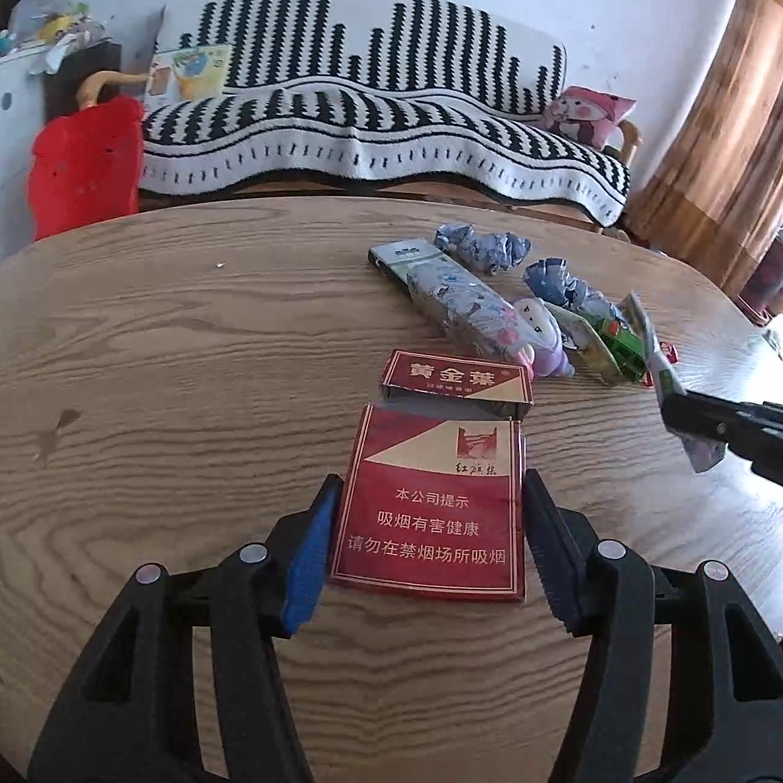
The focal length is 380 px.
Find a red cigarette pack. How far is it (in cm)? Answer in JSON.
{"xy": [430, 509], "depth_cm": 10.6}
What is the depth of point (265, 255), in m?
0.281
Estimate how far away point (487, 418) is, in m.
0.124
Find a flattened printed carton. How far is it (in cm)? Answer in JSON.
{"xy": [408, 253], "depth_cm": 29.5}
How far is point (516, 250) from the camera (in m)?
0.317
